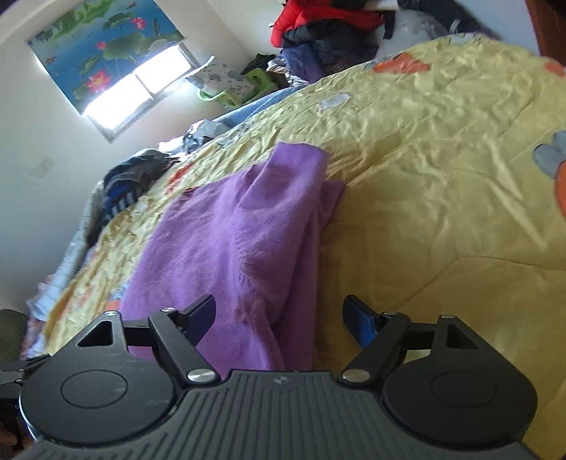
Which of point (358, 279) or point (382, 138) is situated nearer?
point (358, 279)

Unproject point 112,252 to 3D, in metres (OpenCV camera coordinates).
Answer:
(-0.414, 0.037, 0.562)

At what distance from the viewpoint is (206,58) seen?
211.1 cm

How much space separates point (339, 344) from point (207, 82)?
2.277 m

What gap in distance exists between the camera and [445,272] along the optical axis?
12.8 centimetres

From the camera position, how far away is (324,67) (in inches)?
45.53

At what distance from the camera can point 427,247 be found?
0.146m

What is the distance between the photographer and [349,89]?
40.9 cm

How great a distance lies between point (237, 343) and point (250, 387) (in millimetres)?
92

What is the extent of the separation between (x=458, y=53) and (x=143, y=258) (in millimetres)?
579

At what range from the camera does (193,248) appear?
24.9cm

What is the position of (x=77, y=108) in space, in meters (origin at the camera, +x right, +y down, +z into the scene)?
(-1.702, -1.087, 1.535)

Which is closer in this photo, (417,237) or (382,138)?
(417,237)

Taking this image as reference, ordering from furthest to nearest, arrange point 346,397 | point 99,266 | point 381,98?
point 99,266 > point 381,98 > point 346,397

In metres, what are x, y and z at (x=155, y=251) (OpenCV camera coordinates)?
(-0.142, 0.016, 0.278)

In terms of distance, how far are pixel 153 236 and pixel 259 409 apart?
302mm

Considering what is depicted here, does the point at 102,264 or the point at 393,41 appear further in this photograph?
the point at 393,41

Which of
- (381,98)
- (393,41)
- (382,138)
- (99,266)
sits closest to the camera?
(382,138)

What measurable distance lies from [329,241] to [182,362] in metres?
0.155

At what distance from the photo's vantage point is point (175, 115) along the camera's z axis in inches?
82.97

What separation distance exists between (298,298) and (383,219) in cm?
8.9

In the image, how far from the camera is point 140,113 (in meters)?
1.912

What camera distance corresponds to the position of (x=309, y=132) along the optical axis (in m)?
0.370
